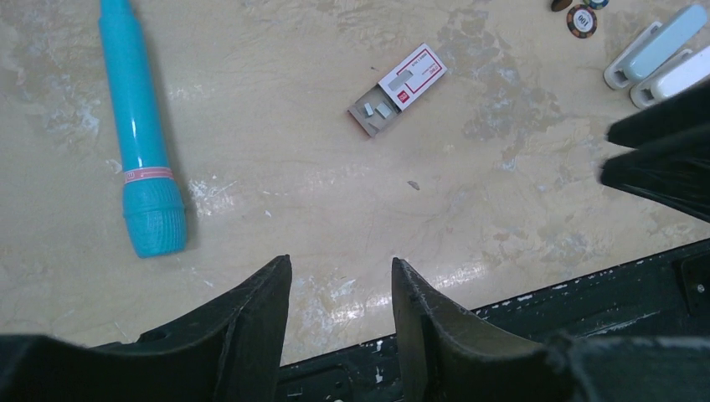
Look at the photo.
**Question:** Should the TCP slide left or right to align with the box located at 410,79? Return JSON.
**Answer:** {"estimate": "right"}

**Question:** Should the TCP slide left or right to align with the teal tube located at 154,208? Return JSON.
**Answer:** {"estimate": "left"}

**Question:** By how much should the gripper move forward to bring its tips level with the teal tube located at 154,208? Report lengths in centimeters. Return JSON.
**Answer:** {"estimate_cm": 10.3}

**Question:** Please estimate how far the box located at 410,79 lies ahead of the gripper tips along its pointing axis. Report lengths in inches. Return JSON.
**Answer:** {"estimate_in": 9.8}

